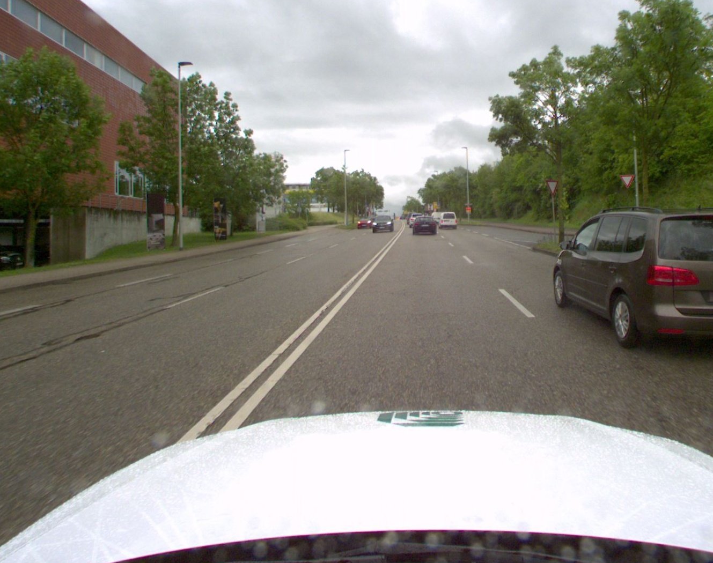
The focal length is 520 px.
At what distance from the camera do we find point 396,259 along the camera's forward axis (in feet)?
60.6

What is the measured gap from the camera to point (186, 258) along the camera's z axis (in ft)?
85.1

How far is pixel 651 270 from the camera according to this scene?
199 inches

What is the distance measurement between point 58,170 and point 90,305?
1207 cm

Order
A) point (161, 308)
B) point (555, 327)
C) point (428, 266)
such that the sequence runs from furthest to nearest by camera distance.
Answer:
point (428, 266), point (161, 308), point (555, 327)

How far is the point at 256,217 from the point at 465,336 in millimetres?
43487

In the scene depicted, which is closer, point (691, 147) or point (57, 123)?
point (57, 123)

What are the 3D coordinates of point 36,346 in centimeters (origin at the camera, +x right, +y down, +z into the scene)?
(-431, 83, 784)

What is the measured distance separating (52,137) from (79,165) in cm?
182

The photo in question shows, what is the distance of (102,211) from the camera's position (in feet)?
116

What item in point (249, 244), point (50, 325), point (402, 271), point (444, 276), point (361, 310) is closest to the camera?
point (361, 310)

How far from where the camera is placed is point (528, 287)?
35.1 feet

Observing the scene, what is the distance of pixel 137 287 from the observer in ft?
47.0

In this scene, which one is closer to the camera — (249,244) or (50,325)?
(50,325)

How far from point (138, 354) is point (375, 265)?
10.4 m

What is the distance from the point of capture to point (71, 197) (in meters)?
23.0

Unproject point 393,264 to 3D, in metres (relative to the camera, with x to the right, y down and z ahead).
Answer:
(1.23, -0.55, 16.44)

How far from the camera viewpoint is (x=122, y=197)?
138ft

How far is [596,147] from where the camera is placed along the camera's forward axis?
34.1 metres

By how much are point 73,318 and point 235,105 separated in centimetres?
2546

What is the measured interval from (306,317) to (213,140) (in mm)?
28812

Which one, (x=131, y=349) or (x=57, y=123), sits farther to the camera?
(x=57, y=123)

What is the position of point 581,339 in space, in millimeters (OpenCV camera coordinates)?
(2792, 701, 6266)
